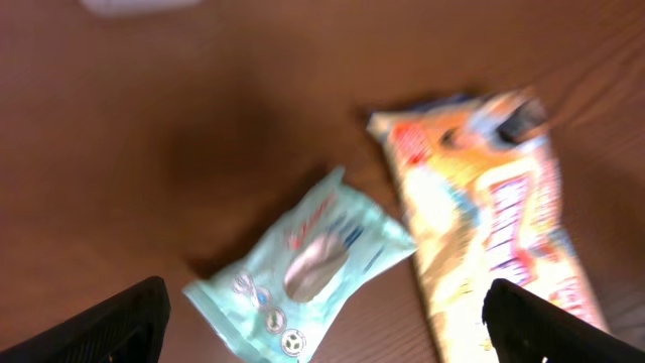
Projected onto the approach axis, the distance from the fingertips to the green wipes pack at column 269, row 301 comes to 56 millimetres.
The in-plane displacement between the gripper axis and the green wipes pack at column 269, row 301 amounts to 29 millimetres to the left and 61 millimetres down.
The left/right gap between the gripper fingers and the orange Kleenex tissue pack at column 474, row 162 measures 89 millimetres to the right.
